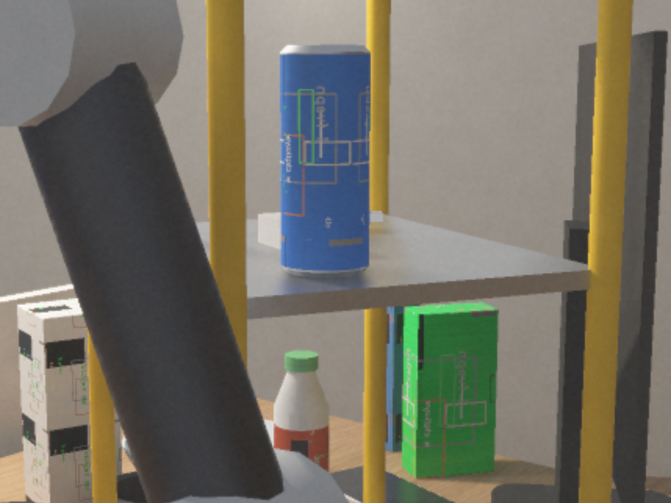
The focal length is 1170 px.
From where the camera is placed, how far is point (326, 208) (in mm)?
673

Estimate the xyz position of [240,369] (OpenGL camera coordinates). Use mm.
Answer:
(-43, -54, -528)

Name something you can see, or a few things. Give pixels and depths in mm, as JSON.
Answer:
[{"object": "box", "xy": [57, 408], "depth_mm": 1040}, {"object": "can", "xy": [324, 160], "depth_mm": 669}]

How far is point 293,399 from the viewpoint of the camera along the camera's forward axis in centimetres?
104.5

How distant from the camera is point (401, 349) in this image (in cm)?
126.7

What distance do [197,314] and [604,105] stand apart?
30.6 centimetres

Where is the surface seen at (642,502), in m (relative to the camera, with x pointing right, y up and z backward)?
(0.198, -0.163, -0.769)

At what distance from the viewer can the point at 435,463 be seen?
3.935 ft

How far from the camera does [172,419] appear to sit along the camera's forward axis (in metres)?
0.507

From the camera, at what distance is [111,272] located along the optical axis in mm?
508

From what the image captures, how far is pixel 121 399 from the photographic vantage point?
0.518 meters

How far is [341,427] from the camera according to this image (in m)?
1.366
